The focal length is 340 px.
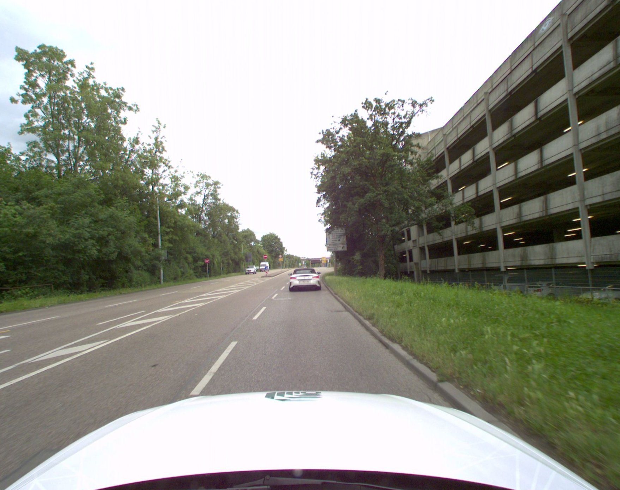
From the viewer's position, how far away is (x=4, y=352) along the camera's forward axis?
614 cm

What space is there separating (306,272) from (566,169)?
57.0 ft

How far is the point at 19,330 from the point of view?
29.3ft

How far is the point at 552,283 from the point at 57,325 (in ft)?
81.4

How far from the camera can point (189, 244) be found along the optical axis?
141ft

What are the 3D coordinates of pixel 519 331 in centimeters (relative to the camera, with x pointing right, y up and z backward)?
(327, -137, -558)

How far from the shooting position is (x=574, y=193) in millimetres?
19203

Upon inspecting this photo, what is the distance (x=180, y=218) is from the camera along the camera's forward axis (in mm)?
38520

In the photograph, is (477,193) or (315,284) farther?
(477,193)

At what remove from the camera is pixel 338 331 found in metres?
7.54

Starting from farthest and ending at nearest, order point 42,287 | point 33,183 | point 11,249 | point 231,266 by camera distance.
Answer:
point 231,266 > point 33,183 > point 42,287 > point 11,249

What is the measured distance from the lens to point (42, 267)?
1800 centimetres

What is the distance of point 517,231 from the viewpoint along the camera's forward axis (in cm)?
2905

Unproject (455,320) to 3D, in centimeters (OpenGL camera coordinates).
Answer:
(263, -139, -640)

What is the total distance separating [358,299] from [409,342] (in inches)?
196

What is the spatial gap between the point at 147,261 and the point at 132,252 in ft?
16.3

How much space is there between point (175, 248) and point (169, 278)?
4258 mm

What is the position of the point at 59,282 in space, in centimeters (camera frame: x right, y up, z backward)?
(-1474, -216, -1910)

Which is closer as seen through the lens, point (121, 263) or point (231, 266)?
point (121, 263)

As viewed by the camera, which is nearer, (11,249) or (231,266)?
(11,249)

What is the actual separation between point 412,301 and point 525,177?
18584 mm

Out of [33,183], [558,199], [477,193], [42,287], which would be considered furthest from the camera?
[477,193]

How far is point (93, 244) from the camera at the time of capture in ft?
67.2
